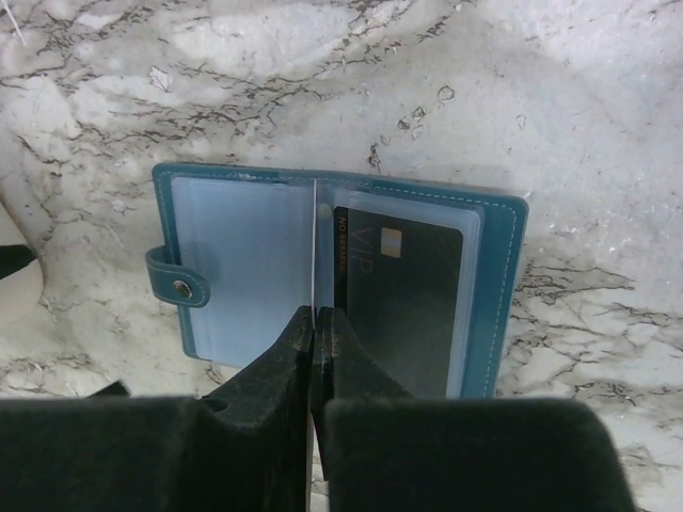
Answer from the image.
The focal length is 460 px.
How far from the camera would you say the surface at column 619, row 251 is? A rough figure will do.
17 cm
How far from the camera would you say the surface at column 30, row 110 is? A rough figure will do.
22 cm
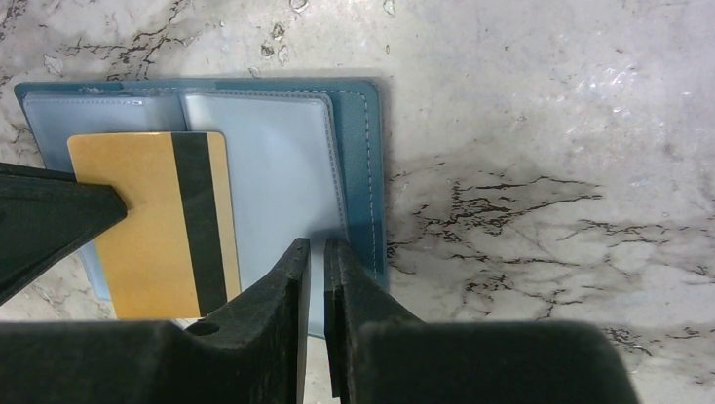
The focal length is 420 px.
How far from the camera would you say the surface at column 0, row 184 is? A rough figure will do.
13 cm
How far from the camera would you say the surface at column 321, row 195 is? A rough figure will do.
14 cm
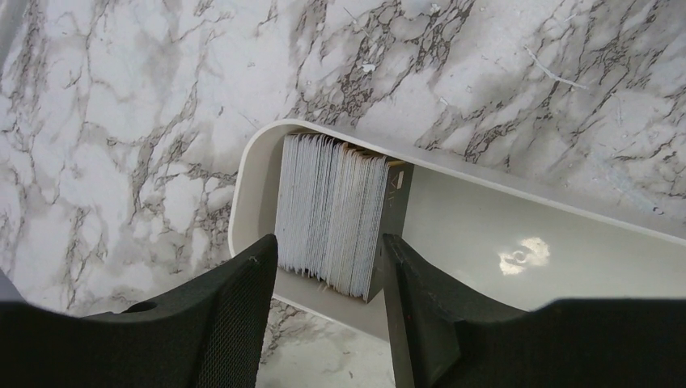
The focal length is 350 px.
How far from the camera would you say the surface at column 243, row 202 is? A rough figure will do.
21 cm
How far from the camera would you say the surface at column 302, row 137 is? A rough figure will do.
21 cm
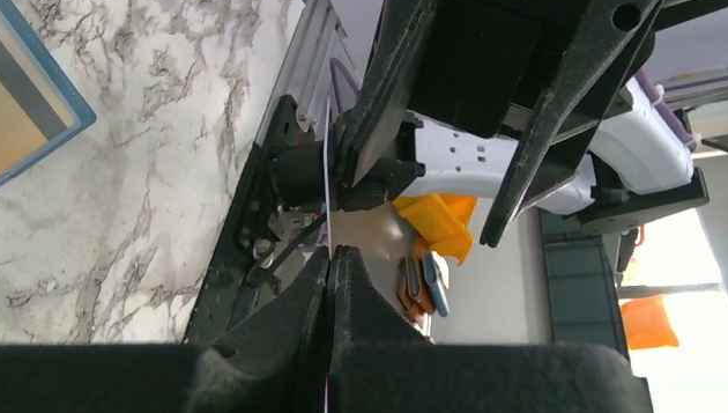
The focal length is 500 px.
How far from the camera would you say the surface at column 99, row 289 is? A rough figure will do.
31 cm
How far from the camera would you say the surface at column 190, row 212 is? A rough figure will do.
40 cm
